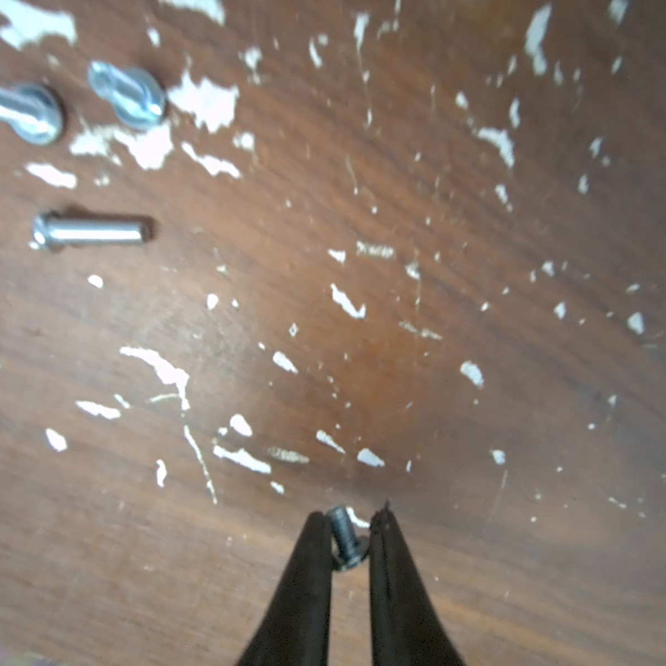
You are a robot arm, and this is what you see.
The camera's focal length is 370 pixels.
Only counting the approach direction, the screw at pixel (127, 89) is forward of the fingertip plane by 3.4 centimetres.
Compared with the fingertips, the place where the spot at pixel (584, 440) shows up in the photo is higher.
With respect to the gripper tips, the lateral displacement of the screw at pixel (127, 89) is 5.0 centimetres left.
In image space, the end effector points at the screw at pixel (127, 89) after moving up.
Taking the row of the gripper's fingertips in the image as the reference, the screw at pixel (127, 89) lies above it.
